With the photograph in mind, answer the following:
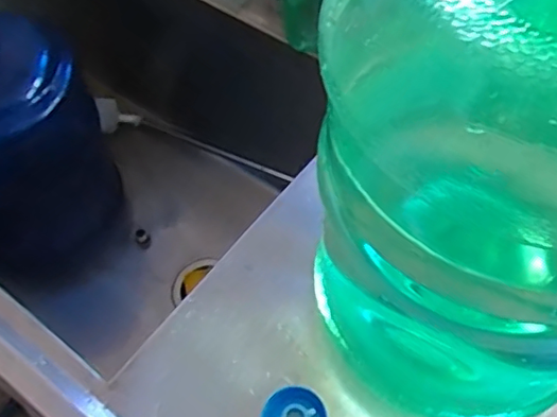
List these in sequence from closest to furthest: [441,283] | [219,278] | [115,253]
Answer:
[441,283]
[219,278]
[115,253]

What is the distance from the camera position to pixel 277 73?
1263 mm

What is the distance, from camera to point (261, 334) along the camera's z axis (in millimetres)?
601

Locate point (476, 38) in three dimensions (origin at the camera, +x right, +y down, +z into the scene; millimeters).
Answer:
(89, -76, 265)

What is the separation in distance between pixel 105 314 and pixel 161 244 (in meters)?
0.161

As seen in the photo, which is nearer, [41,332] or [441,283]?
[441,283]

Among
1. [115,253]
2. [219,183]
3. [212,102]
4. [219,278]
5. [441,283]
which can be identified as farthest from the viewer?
[219,183]

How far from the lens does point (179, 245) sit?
1173mm

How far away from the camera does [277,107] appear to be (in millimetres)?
1313

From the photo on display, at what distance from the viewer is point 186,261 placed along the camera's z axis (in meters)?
1.094

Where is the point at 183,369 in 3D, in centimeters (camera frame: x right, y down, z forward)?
(-8.5, 14.5, 58.5)

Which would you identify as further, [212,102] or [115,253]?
[212,102]

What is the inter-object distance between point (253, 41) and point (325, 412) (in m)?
0.805

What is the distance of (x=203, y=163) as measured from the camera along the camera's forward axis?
54.19 inches

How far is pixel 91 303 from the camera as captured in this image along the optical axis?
1142mm

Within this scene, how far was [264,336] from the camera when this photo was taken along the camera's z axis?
60.1 centimetres

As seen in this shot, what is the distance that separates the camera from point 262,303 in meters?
0.616

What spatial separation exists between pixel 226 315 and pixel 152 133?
720 mm

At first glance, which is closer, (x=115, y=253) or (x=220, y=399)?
(x=220, y=399)

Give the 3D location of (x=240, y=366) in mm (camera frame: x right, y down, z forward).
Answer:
(-34, 144, 588)

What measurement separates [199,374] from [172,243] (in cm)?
59.7

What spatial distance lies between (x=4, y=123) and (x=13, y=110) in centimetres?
2.0

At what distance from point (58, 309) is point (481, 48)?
103.4cm
